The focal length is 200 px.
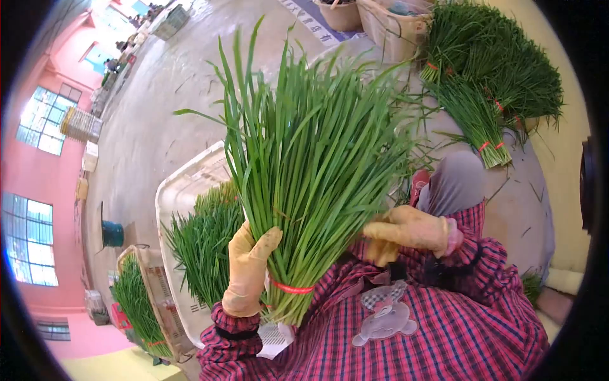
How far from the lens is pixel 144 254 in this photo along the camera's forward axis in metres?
0.734

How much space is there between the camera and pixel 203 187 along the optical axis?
82.6cm

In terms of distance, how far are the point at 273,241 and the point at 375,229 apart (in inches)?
5.39

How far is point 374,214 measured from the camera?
11.54 inches

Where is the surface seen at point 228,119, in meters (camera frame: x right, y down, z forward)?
(-0.095, -0.090, 0.242)

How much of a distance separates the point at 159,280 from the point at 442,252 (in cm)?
118.3

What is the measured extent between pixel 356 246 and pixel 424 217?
0.694 feet

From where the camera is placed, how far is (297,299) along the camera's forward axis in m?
0.262

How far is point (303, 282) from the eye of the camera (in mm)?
261

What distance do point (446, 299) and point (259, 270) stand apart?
0.848ft

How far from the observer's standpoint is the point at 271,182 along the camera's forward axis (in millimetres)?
258

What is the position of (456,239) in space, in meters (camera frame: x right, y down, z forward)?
(0.223, 0.076, 0.199)

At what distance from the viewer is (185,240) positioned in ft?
2.257

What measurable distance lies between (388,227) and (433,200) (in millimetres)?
187

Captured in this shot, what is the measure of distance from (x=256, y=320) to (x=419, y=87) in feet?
3.413

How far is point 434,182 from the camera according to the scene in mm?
336

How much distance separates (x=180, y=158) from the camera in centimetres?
118.0

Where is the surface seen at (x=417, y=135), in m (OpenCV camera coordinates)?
(0.504, -0.213, 0.694)
